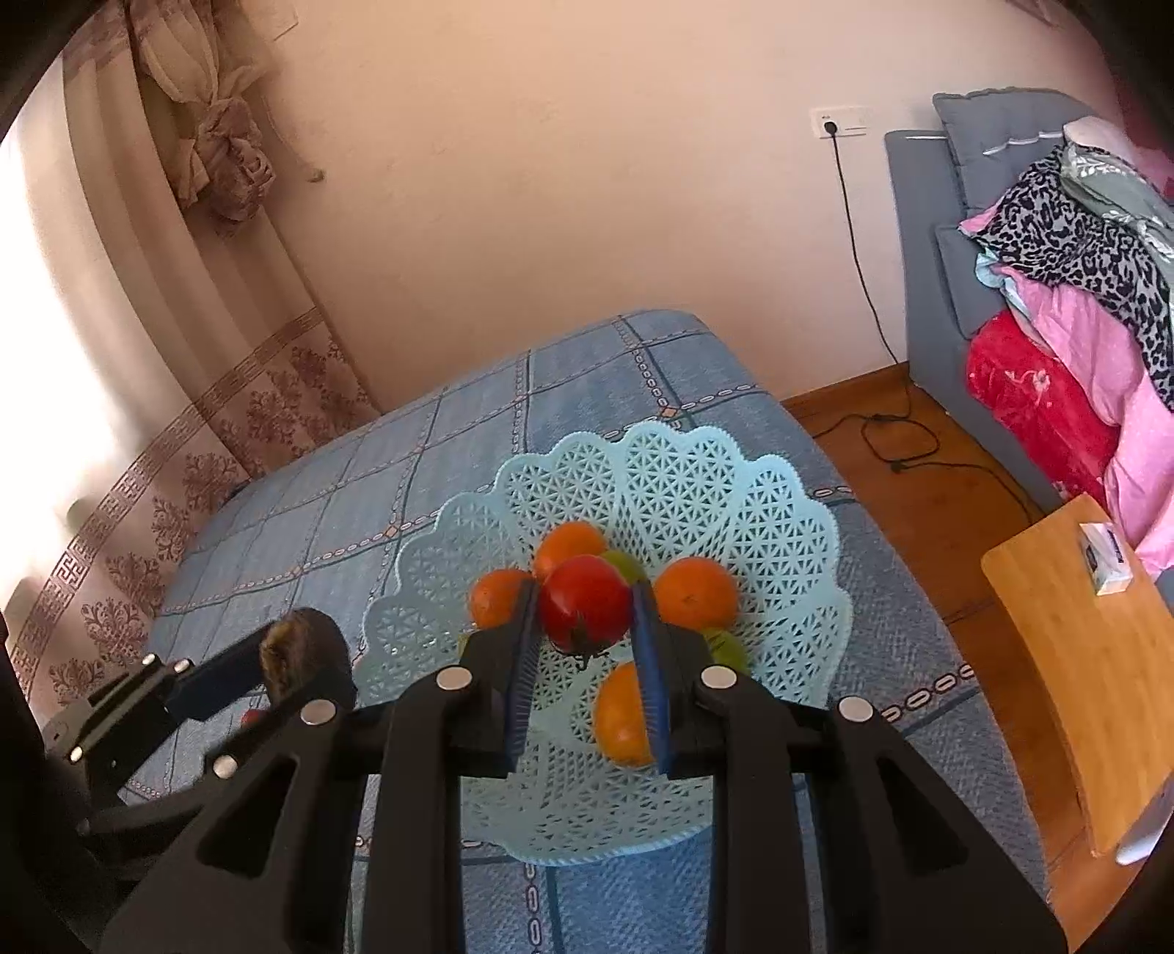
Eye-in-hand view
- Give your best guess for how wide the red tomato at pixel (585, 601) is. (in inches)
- Approximately 1.0 inches.
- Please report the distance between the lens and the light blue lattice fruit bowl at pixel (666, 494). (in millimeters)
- Approximately 242 millimeters.
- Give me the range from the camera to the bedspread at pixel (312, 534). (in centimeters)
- The camera is 41.2 centimeters from the bedspread at pixel (312, 534).
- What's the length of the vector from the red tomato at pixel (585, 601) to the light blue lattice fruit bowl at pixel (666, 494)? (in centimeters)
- approx 14.1 centimeters
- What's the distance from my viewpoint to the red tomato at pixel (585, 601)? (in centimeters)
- Close to 11.0 centimeters.
